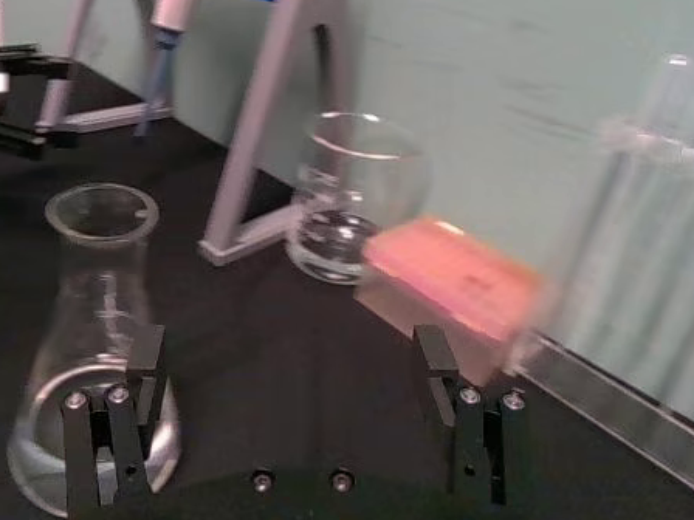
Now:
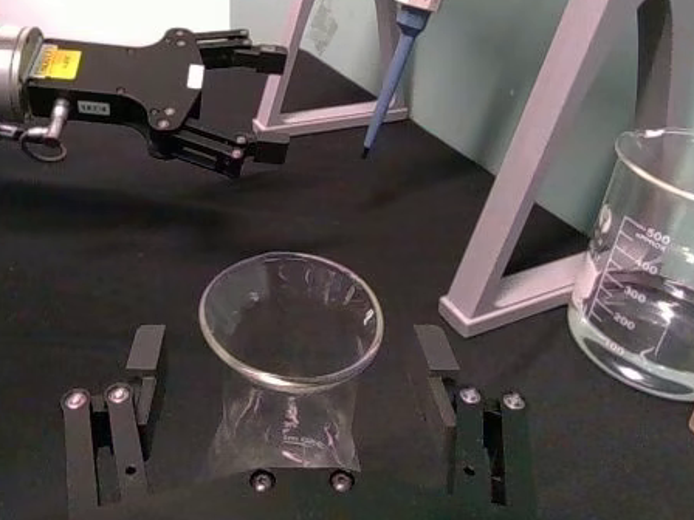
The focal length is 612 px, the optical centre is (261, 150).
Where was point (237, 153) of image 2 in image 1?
[39, 141]
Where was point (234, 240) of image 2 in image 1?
[33, 219]
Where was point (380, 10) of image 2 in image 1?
[142, 28]
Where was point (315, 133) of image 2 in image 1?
[95, 131]
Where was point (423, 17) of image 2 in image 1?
[176, 36]
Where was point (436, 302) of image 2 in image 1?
[196, 245]
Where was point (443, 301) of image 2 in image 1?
[201, 243]
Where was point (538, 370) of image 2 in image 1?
[267, 281]
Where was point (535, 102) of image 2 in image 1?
[252, 96]
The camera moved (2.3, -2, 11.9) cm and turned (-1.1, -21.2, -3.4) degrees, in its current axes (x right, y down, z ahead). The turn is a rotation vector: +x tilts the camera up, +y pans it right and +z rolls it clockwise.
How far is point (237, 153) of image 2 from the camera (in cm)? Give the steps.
Same point in image 1: (39, 141)
Lens distortion: small
Corrected for the turn = (39, 141) rotated by (1.1, 21.2, 3.4) degrees = (276, 124)
Disparity in x = 276 − 237 = 39 px
Pixels from centre = 276 − 261 = 15 px
Depth = (focal length × move right − pixels from centre × move ahead) ÷ disparity = (612 × 2.3 − 15 × 11.9) ÷ 39 = (1407.6 − 178.5) ÷ 39 = 1229.1 ÷ 39 = 31.5 cm
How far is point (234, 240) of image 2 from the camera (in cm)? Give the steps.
Same point in image 1: (33, 219)
Lens distortion: small
Corrected for the turn = (33, 219) rotated by (1.1, 21.2, 3.4) degrees = (266, 197)
Disparity in y = 197 − 240 = -43 px
Pixels from centre = 197 − 150 = 47 px
Depth = (focal length × move down − pixels from centre × move ahead) ÷ disparity = (612 × (-2) − 47 × 11.9) ÷ (-43) = (-1224 − 559.3) ÷ (-43) = -1783.3 ÷ (-43) = 41.5 cm
